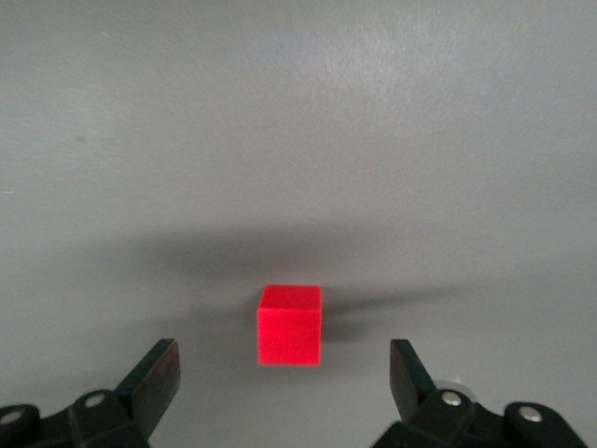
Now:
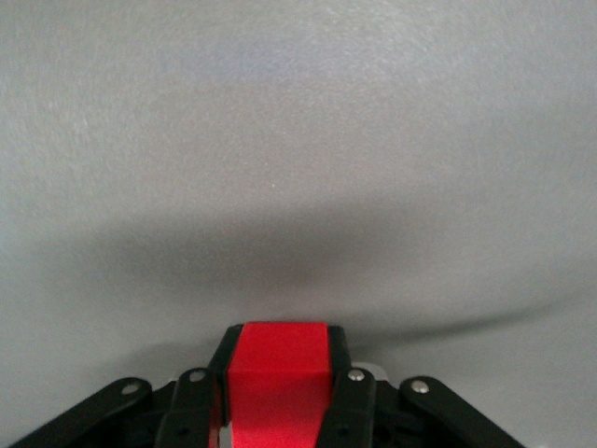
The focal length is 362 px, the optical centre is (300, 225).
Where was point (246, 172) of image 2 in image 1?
[279, 182]
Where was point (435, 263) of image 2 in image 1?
[394, 251]
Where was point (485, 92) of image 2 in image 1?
[432, 147]
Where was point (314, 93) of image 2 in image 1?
[327, 137]
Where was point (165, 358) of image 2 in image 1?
[210, 301]
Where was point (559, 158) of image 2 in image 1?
[474, 191]
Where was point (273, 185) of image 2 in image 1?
[296, 192]
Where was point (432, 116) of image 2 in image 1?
[399, 158]
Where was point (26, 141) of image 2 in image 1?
[137, 148]
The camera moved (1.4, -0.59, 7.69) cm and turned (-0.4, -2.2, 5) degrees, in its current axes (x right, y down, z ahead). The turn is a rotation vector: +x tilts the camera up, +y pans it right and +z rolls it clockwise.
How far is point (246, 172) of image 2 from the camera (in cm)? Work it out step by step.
Same point in image 1: (279, 182)
Lens distortion: small
Without the rotation = (279, 182) rotated by (0.4, 2.2, -5) degrees = (289, 181)
Shift in x = 289 - 246 = 43 px
Pixels from centre = 289 - 300 = -11 px
Depth = (focal length × move right - pixels from centre × move ahead) / shift = (362 × 1.4 - (-11) × 7.69) / 43 = (506.8 - (-84.59)) / 43 = 591.39 / 43 = 13.8 cm
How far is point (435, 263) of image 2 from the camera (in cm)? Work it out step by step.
Same point in image 1: (394, 251)
Lens distortion: small
Without the rotation = (394, 251) rotated by (0.4, 2.2, -5) degrees = (411, 240)
Shift in x = 411 - 435 = -24 px
Pixels from centre = 411 - 300 = 111 px
Depth = (focal length × move right - pixels from centre × move ahead) / shift = (362 × 1.4 - 111 × 7.69) / (-24) = (506.8 - 853.59) / (-24) = -346.79 / (-24) = 14.4 cm
